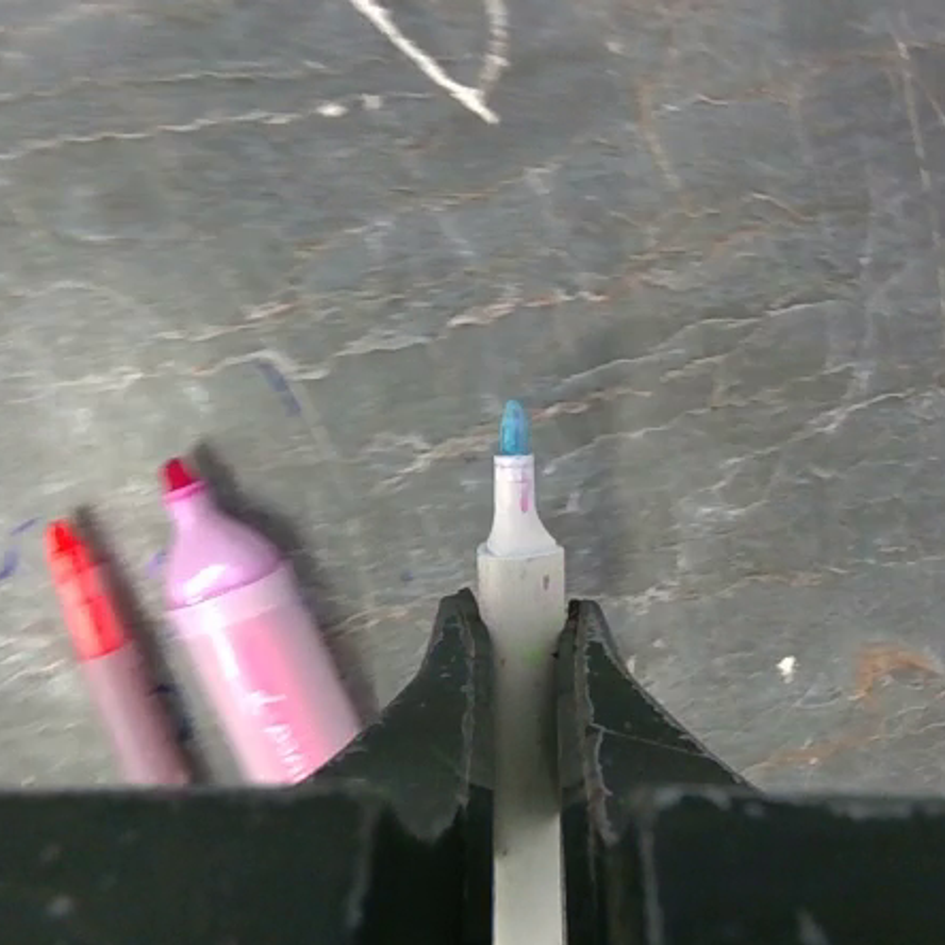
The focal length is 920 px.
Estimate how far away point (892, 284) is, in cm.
17.4
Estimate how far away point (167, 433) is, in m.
0.171
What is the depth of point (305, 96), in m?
0.158
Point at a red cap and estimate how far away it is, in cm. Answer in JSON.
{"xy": [88, 607], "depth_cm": 17.0}
